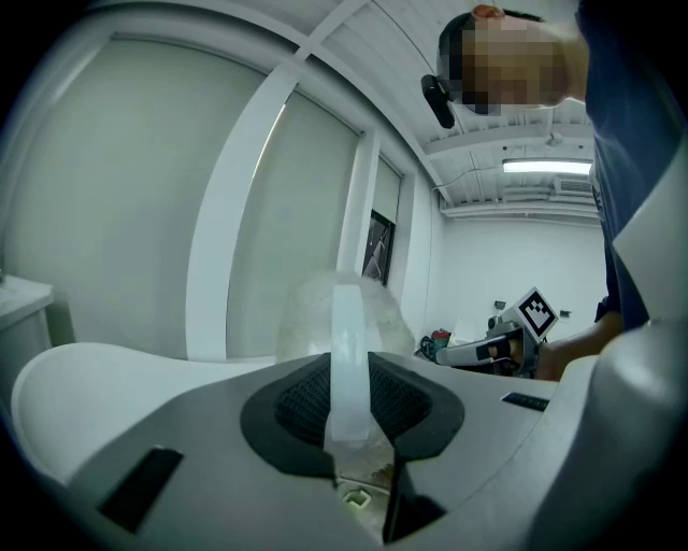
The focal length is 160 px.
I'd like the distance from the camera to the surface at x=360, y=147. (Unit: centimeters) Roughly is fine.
I'd estimate 131 cm.
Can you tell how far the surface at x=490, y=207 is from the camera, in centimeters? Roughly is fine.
It's roughly 193 cm from the lens.
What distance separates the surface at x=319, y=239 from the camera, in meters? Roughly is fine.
About 1.19 m.
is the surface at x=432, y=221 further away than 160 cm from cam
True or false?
true
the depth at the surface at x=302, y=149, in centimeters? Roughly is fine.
Somewhere near 98 cm.
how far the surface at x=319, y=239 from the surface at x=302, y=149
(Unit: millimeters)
They're about 688 mm apart.
